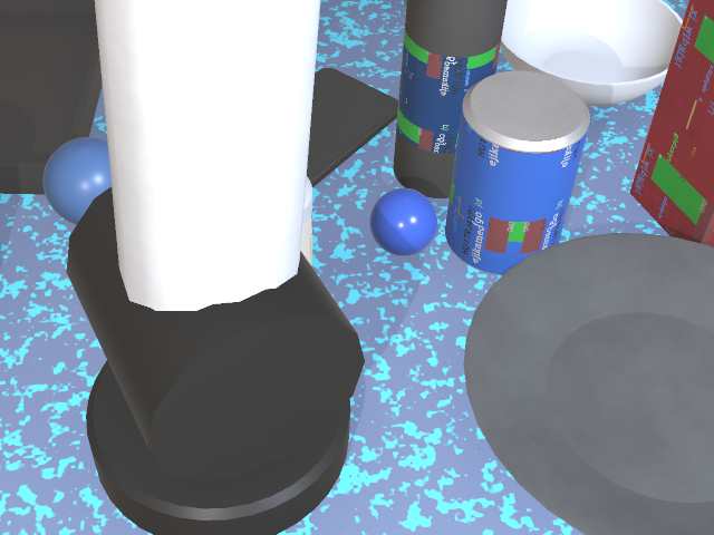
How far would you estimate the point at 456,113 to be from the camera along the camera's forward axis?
65.1 centimetres

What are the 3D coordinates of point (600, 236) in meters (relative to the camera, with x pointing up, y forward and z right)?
(0.019, 0.651, 0.153)

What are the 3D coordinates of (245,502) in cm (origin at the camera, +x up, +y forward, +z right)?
(-11.3, 49.9, -5.3)

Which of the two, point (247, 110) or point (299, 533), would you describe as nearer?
point (247, 110)

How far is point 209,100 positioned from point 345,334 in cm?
13.9

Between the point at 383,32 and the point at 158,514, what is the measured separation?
471 mm

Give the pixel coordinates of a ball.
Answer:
(77, 176)

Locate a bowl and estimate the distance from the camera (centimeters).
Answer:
(592, 45), 82.7 centimeters

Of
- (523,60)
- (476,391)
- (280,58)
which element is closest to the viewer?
(280,58)

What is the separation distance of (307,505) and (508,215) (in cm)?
21.0

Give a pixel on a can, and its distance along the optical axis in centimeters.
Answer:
[513,168], 58.8 centimeters

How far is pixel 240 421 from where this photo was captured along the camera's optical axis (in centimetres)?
46.1

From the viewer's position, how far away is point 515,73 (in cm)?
62.0

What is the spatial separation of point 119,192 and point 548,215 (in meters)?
0.296

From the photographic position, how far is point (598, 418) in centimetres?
57.9

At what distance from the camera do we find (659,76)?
731mm

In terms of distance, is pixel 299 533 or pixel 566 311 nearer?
pixel 299 533

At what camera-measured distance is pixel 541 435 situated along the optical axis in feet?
1.852

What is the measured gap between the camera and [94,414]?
53.1 centimetres

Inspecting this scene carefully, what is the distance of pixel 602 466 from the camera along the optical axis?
1.829ft
